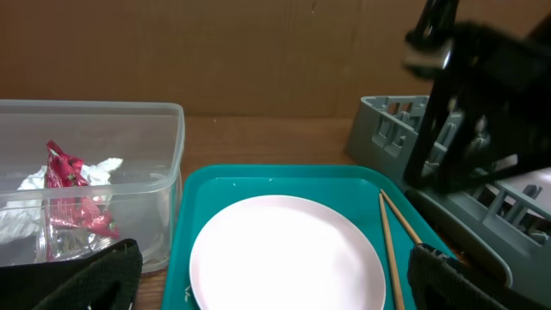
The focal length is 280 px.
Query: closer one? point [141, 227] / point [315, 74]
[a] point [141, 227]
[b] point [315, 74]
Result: a
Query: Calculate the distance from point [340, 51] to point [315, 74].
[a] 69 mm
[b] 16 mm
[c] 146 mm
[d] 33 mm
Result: a
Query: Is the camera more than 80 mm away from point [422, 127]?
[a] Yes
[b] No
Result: a
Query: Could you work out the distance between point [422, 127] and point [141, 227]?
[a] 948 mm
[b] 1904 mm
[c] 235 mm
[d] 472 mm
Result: c
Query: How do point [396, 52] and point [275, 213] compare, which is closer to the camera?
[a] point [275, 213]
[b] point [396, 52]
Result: a
